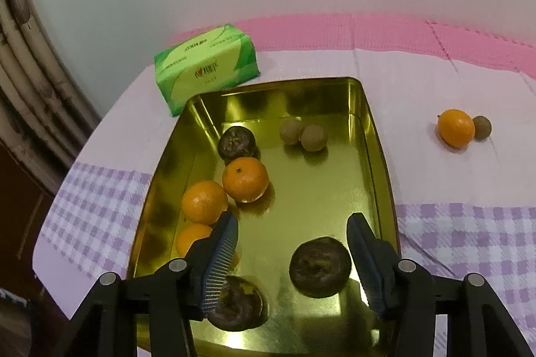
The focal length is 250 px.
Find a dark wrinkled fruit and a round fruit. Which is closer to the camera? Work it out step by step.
Dark wrinkled fruit: at (320, 264), depth: about 14.4 cm
Round fruit: at (246, 180), depth: about 19.3 cm
Comparison: 14.4 < 19.3
Closer: dark wrinkled fruit
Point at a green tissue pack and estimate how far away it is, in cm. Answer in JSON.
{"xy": [217, 60], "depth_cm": 28.5}
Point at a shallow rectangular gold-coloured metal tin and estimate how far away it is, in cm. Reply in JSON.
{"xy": [333, 339], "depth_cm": 13.2}
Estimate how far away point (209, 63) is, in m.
0.282
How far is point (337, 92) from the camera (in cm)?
23.5
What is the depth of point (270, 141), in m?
0.249
